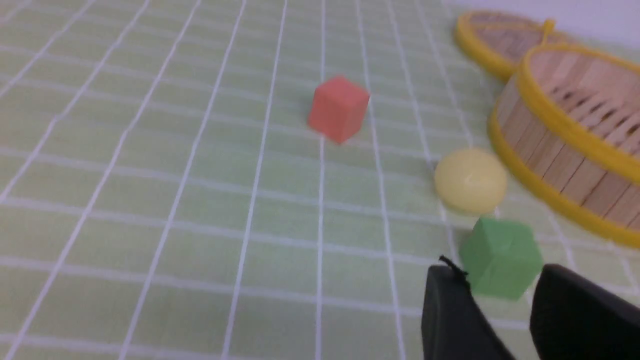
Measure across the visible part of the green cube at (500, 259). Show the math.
Actual size ≈ 5.1 cm
Endpoints: (494, 296), (507, 220)
Apparent size = √((507 − 494)² + (296 − 220)²) = 77 px
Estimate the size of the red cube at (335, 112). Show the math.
Actual size ≈ 4.9 cm
Endpoints: (323, 133), (353, 83)
Apparent size = √((353 − 323)² + (133 − 83)²) = 58 px
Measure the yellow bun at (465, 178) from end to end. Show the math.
Actual size ≈ 5.4 cm
Endpoints: (435, 171), (506, 189)
Apparent size = √((506 − 435)² + (189 − 171)²) = 73 px
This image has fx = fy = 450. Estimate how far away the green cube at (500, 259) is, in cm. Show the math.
Depth = focal length × actual size / apparent size = 450 × 5.1 / 77 = 29.8 cm
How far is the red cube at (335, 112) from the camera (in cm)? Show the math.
Depth = focal length × actual size / apparent size = 450 × 4.9 / 58 = 38.0 cm
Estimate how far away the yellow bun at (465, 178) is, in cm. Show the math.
Depth = focal length × actual size / apparent size = 450 × 5.4 / 73 = 33.3 cm
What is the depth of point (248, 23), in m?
0.510
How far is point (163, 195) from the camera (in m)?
0.298
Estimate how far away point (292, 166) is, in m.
0.350
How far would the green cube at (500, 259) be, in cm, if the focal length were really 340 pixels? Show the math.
Depth = focal length × actual size / apparent size = 340 × 5.1 / 77 = 22.5 cm
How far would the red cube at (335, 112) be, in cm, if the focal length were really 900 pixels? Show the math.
Depth = focal length × actual size / apparent size = 900 × 4.9 / 58 = 76.0 cm
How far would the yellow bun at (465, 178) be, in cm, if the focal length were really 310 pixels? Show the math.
Depth = focal length × actual size / apparent size = 310 × 5.4 / 73 = 22.9 cm
